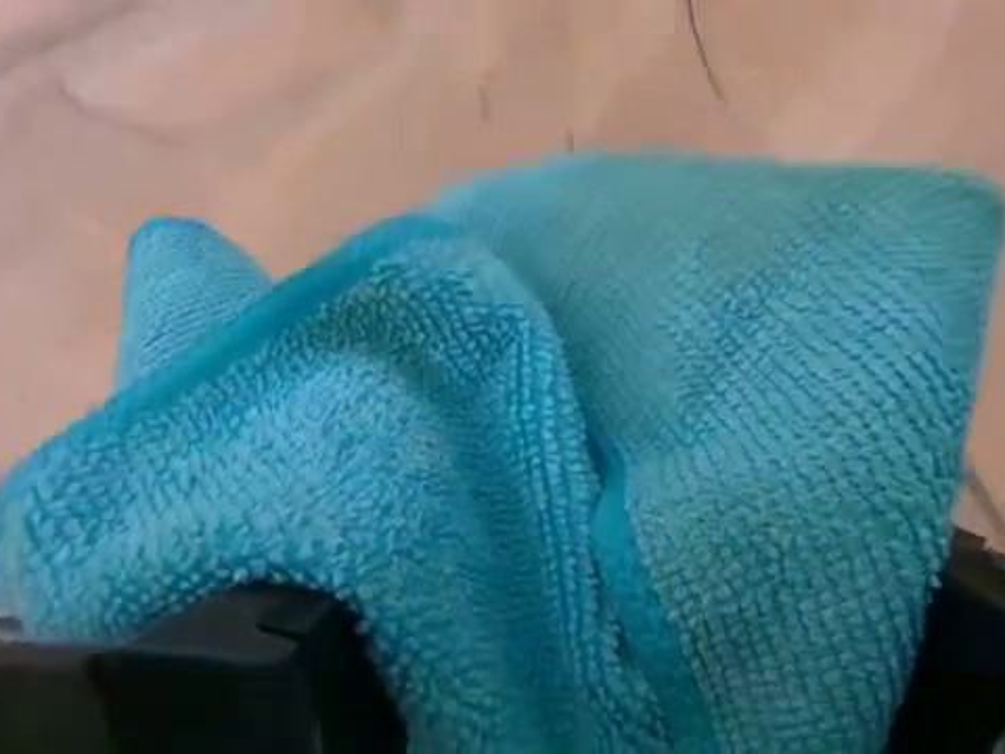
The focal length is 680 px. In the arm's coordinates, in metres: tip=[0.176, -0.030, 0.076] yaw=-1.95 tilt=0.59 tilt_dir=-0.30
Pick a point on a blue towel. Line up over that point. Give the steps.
Blue towel: at (501, 417)
Going straight down, the gripper lands at: (608, 503)
Offset right in the image ≈ -0.014 m
Offset up in the image ≈ 0.009 m
Image right, in the arm's axes = (cos(yaw), sin(yaw)) = (cos(-1.95), sin(-1.95)) = (-0.370, -0.929)
Image up, in the arm's axes = (-sin(yaw), cos(yaw)) = (0.929, -0.370)
Move = offset right * image right + offset up * image up = -0.014 * (-0.370, -0.929) + 0.009 * (0.929, -0.370) = (0.014, 0.010) m
Goal = tip + move = (0.176, -0.030) + (0.014, 0.010) = (0.190, -0.020) m
Length of the move = sqrt(0.014^2 + 0.010^2) = 0.017 m
Lined up before moving (within 0.02 m)? 0.017 < 0.02, so yes
